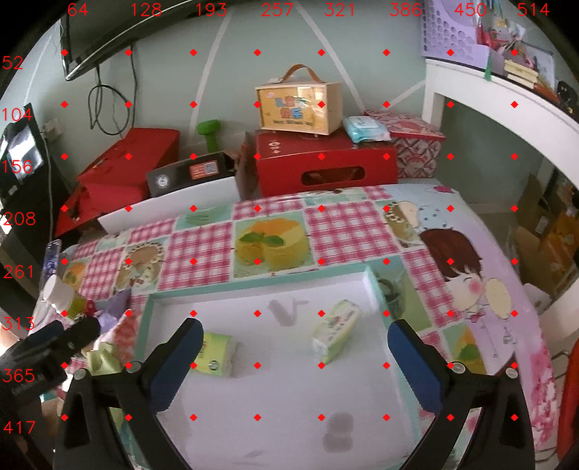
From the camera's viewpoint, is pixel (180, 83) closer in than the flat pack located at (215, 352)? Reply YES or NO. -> NO
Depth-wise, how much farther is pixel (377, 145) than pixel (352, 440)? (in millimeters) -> 304mm
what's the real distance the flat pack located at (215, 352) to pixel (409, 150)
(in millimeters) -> 624mm
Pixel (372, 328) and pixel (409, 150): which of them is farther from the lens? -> Pixel (409, 150)
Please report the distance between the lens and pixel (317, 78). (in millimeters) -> 416mm
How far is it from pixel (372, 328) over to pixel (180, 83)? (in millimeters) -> 766mm
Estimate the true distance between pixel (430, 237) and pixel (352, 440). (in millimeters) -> 302mm
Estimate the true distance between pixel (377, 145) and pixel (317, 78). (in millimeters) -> 224mm
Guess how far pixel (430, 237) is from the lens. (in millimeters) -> 305mm
